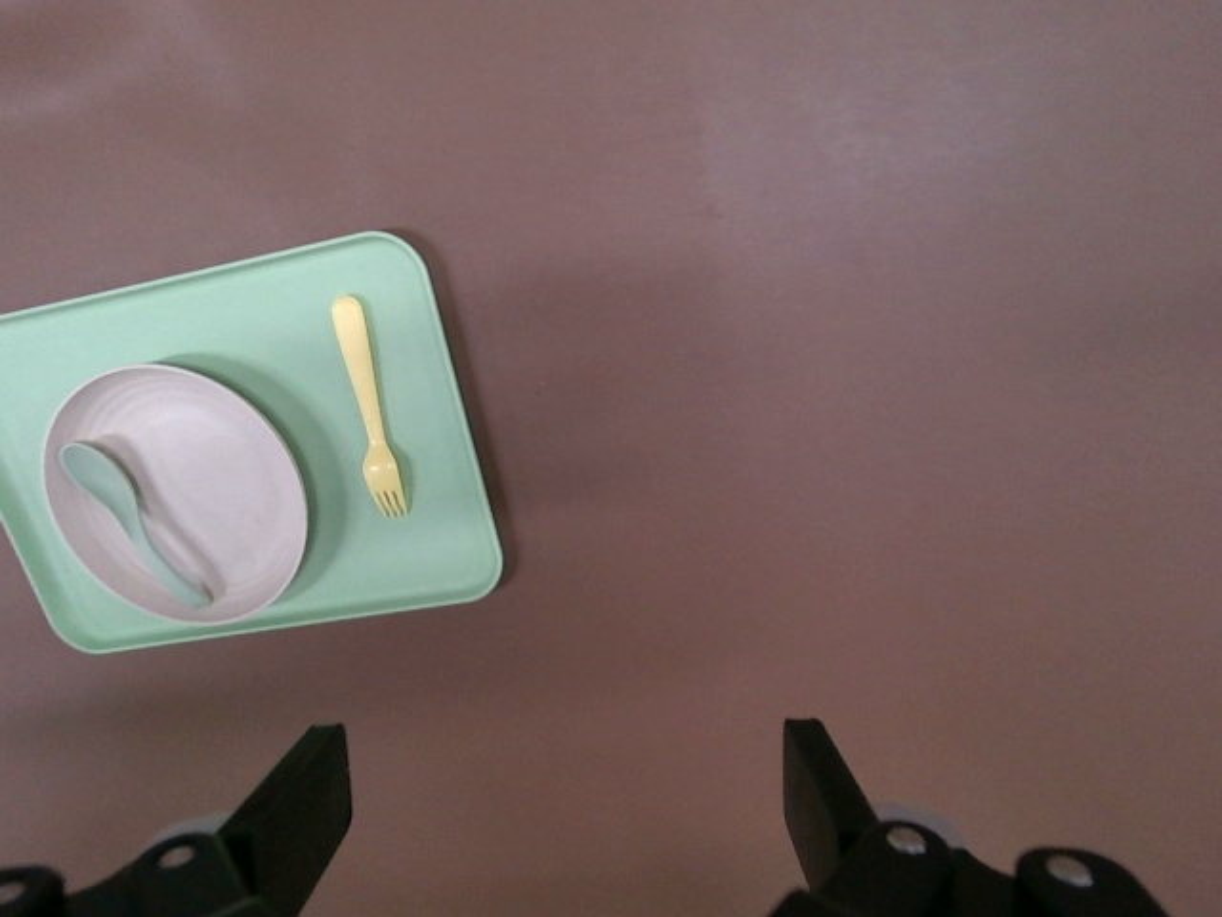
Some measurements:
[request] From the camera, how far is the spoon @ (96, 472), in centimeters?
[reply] About 52.8 cm
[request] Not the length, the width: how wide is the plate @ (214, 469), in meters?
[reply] About 0.198 m
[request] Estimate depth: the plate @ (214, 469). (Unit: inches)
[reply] About 21.0 in
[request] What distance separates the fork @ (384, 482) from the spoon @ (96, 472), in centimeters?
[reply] About 21.1 cm
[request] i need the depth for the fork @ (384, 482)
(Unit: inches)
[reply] About 20.6 in
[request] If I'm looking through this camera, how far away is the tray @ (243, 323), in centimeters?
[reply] About 50.1 cm
